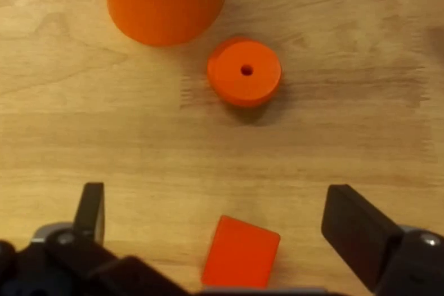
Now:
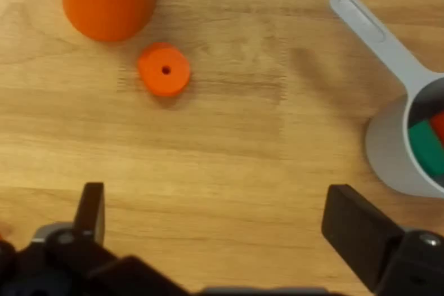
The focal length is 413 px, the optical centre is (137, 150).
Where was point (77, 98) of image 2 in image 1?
[128, 119]
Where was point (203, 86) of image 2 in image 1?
[301, 91]
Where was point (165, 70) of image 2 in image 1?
[246, 71]
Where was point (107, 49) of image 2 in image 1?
[165, 55]
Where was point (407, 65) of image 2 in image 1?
out of view
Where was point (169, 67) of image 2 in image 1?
[251, 67]
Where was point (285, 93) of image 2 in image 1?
[425, 91]
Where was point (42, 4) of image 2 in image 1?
[83, 11]
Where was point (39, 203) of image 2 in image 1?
hidden
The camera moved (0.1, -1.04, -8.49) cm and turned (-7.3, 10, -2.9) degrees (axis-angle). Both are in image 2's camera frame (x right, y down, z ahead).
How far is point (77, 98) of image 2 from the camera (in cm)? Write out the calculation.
Match in image 1: (128, 119)
Lens distortion: small
Without the rotation = (128, 119) rotated by (7.3, -10, 2.9) degrees = (57, 62)
Shift in y = 62 - 98 = -36 px
Pixels from centre = 62 - 150 = -88 px
Depth = (focal length * move down - pixels from centre * move ahead) / shift = (413 * (-1.04) - (-88) * (-8.49)) / (-36) = (-429.52 - 747.12) / (-36) = -1176.64 / (-36) = 32.7 cm
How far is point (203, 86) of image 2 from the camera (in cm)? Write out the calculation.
Match in image 1: (301, 91)
Lens distortion: small
Without the rotation = (301, 91) rotated by (7.3, -10, 2.9) degrees = (229, 47)
Shift in y = 47 - 86 = -39 px
Pixels from centre = 47 - 150 = -103 px
Depth = (focal length * move down - pixels from centre * move ahead) / shift = (413 * (-1.04) - (-103) * (-8.49)) / (-39) = (-429.52 - 874.47) / (-39) = -1303.99 / (-39) = 33.4 cm
